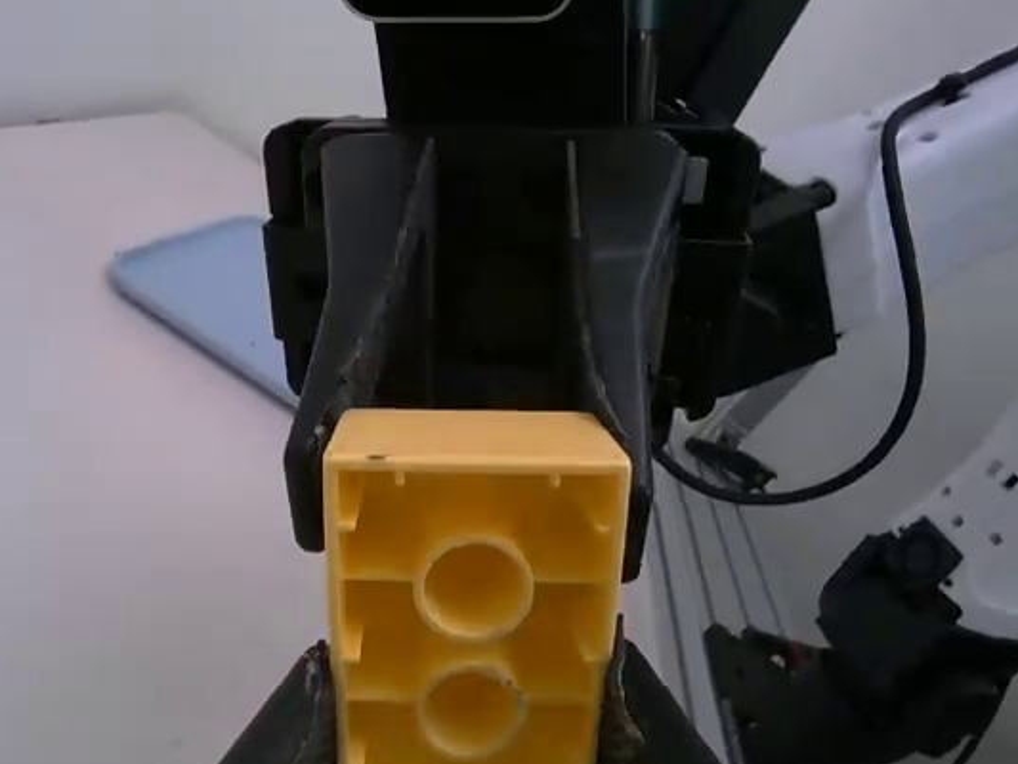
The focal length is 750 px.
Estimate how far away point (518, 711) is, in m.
0.084
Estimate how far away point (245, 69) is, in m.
0.843
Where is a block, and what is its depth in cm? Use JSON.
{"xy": [474, 524], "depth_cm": 8.1}
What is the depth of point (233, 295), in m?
0.610
